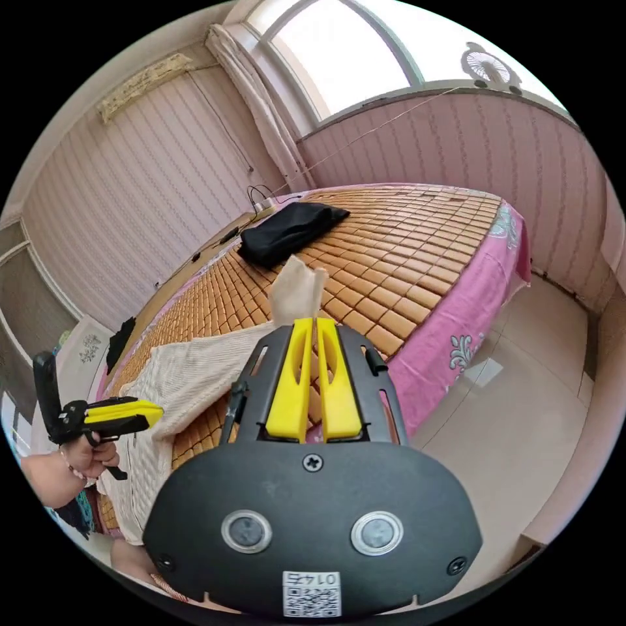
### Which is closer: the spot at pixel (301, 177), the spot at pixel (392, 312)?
The spot at pixel (392, 312)

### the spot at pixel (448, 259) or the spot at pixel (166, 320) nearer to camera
The spot at pixel (448, 259)

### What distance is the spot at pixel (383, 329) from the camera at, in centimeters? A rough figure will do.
Approx. 24 cm

